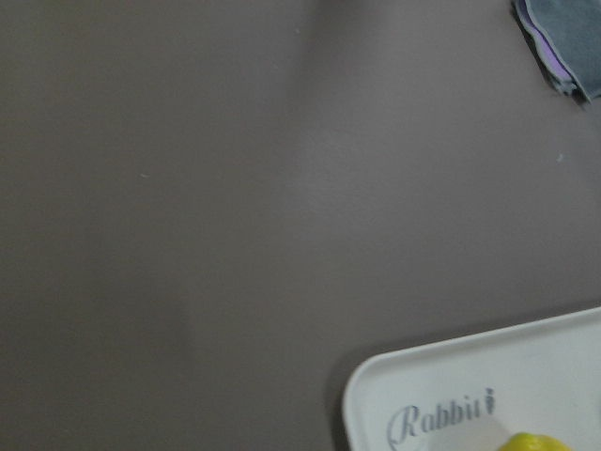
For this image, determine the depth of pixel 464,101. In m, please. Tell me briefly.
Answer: 0.420 m from the camera.
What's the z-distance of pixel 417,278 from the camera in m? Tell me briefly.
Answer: Maybe 0.338 m.
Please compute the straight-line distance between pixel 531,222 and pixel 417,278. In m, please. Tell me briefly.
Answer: About 0.128 m, straight-line.
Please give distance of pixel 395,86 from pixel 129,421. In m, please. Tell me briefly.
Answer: Approximately 0.345 m.
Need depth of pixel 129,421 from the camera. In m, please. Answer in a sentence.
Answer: The depth is 0.260 m.
